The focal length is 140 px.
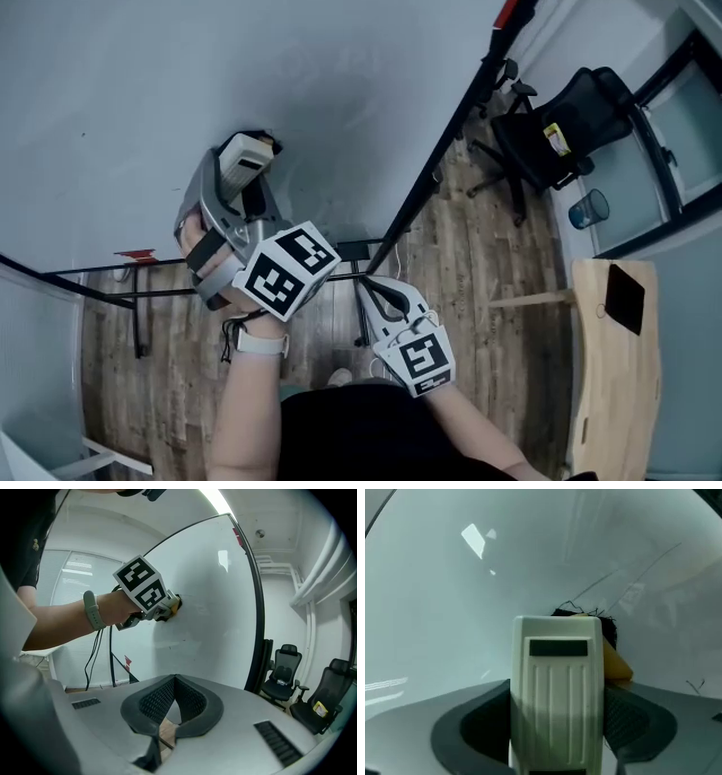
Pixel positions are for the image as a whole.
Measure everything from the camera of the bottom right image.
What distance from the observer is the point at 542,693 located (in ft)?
0.425

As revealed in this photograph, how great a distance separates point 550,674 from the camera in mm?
131

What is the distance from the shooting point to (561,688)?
0.426 feet

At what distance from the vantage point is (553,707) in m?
0.128

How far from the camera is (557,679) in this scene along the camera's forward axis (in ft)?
0.427

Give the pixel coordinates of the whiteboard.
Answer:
[531, 512]

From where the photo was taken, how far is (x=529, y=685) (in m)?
0.130

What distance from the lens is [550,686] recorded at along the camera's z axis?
0.426 ft

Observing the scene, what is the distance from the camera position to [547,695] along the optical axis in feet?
0.425

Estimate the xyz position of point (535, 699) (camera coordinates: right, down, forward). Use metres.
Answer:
(-0.007, 0.062, 0.130)
